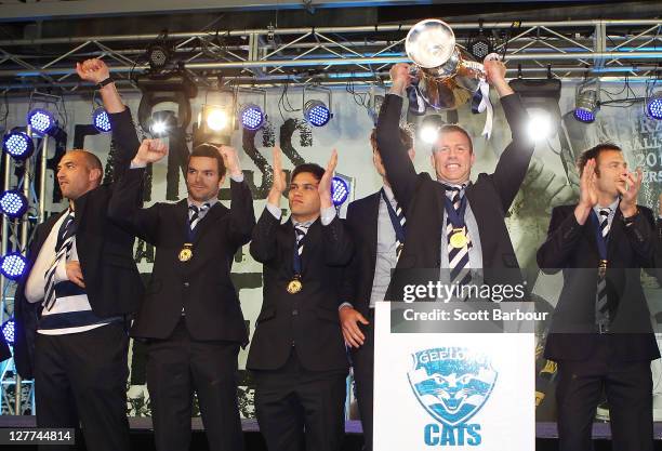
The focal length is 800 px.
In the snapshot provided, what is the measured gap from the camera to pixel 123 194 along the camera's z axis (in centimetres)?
420

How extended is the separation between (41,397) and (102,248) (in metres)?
0.83

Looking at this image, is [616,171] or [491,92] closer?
[616,171]

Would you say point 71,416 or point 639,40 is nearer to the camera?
point 71,416

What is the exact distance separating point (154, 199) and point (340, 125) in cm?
195

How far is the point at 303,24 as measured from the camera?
25.2ft

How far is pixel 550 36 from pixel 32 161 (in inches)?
199

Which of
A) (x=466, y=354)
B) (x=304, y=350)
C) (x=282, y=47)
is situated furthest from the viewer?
(x=282, y=47)

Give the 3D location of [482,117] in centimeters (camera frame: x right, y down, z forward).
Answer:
(145, -103, 766)

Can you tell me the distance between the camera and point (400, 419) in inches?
92.0

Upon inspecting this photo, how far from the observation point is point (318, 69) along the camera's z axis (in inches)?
293

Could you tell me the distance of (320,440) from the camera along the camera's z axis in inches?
152

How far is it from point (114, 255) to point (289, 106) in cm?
374

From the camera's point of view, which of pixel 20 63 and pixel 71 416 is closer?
pixel 71 416

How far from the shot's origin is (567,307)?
3988 millimetres

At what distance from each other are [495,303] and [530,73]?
5345mm

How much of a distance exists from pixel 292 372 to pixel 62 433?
1248 mm

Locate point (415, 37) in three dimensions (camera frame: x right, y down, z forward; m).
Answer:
(0.40, -0.88, 3.76)

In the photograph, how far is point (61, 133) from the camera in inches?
315

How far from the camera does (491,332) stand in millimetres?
2359

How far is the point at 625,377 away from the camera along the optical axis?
12.5 feet

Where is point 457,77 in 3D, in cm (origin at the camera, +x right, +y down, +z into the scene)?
(61, -71, 387)

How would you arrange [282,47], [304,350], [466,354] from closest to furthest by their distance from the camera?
[466,354] → [304,350] → [282,47]
